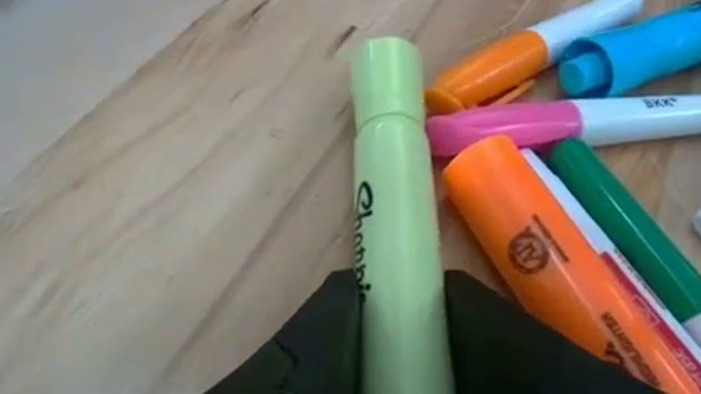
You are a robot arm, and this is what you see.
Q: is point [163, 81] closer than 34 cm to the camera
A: yes
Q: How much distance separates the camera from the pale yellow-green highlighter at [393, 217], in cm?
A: 10.2 cm
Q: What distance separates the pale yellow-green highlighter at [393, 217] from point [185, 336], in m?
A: 0.046 m
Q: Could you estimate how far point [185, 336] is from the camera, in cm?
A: 10.3 cm
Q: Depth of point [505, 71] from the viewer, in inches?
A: 5.5 in
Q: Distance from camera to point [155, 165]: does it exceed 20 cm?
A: no
